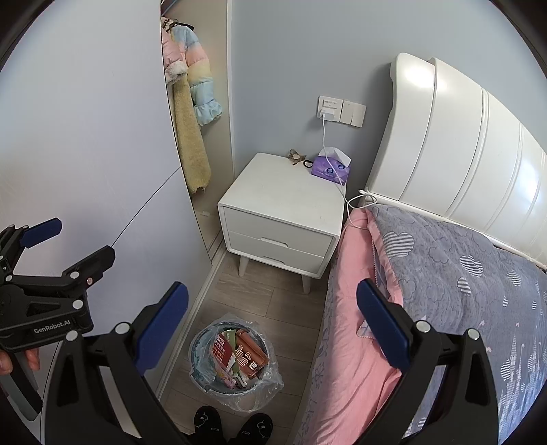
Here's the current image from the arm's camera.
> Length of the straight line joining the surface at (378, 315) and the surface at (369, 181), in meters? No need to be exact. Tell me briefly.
I get 0.70 metres.
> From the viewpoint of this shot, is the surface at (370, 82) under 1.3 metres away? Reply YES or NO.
YES
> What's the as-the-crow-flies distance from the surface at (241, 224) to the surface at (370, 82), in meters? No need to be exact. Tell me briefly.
My estimate is 0.67 metres.
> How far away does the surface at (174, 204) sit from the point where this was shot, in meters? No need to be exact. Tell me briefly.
0.58 metres from the camera.
